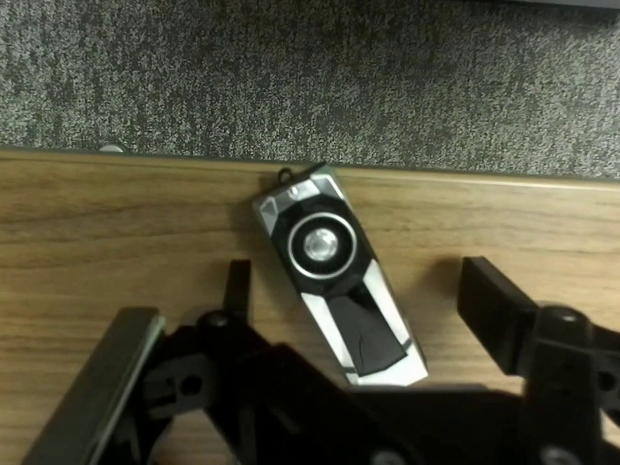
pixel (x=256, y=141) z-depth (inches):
35.2
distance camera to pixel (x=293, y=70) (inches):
34.3
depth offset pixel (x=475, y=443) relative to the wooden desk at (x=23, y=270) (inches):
-3.4
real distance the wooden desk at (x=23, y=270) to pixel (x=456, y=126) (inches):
33.3
